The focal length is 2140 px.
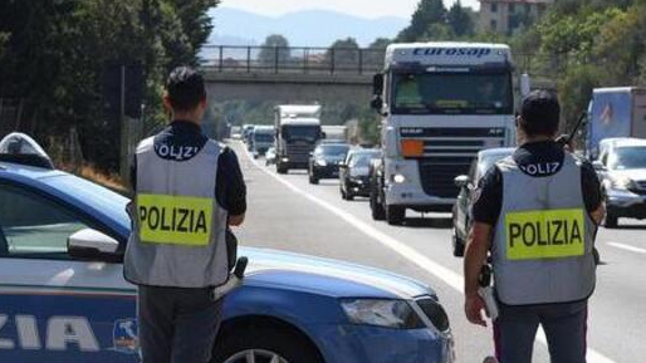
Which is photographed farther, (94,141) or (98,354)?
(94,141)

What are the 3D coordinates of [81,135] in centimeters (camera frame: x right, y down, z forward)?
(-746, -144, 6581)

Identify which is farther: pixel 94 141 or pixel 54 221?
pixel 94 141

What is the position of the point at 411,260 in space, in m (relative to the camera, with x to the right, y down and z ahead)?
(1.10, 0.98, 26.65)

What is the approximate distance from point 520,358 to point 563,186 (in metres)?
0.71

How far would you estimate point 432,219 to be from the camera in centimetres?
4277

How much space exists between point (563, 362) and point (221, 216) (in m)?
1.49

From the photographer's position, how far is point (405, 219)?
4107 centimetres

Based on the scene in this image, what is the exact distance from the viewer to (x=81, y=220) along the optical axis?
9.98 meters

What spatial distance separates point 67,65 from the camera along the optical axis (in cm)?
5995

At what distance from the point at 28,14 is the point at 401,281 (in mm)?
43318

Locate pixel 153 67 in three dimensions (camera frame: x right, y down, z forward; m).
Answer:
(-5.89, -3.99, 74.50)

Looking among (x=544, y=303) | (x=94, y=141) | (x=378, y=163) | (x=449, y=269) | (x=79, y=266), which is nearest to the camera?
(x=544, y=303)

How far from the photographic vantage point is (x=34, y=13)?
52.9 metres

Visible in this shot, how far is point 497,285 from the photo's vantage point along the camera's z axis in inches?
333

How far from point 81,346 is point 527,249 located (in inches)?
95.8

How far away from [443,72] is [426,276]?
13.2 m

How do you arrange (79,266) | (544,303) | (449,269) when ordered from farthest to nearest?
(449,269) > (79,266) > (544,303)

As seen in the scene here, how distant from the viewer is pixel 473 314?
27.7 feet

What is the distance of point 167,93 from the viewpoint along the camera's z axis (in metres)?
8.66

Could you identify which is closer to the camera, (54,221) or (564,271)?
(564,271)

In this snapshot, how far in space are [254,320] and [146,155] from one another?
5.06 ft

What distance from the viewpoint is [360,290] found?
10.1 m
